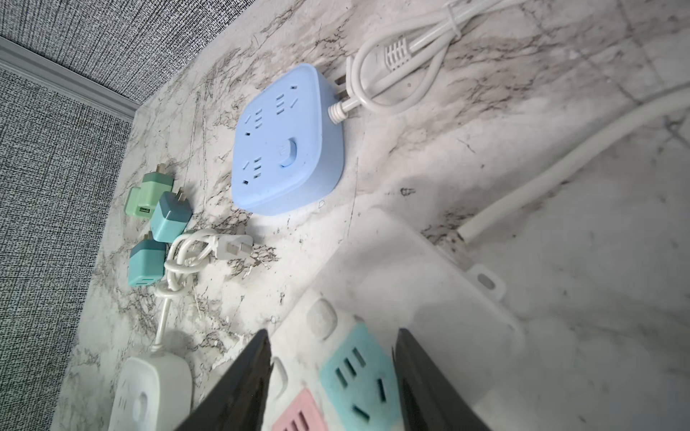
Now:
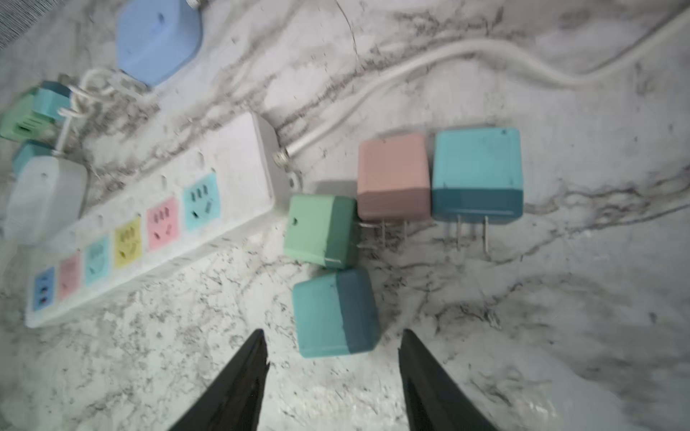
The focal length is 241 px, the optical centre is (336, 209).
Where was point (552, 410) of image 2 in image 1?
out of view
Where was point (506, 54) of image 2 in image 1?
out of view
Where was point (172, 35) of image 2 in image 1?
[307, 178]
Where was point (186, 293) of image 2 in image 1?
out of view
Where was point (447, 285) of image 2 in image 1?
out of view
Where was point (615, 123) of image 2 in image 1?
out of view
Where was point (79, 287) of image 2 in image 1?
out of view
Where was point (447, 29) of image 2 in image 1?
out of view
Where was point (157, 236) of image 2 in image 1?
out of view
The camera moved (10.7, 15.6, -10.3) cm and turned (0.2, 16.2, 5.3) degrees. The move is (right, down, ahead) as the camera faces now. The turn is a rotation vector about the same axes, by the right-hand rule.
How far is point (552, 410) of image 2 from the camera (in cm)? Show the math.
Match in image 1: out of view, so can't triangulate
Depth ≈ 11.8 cm
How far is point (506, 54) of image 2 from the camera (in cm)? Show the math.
Match in image 1: out of view, so can't triangulate
Depth ≈ 15.8 cm
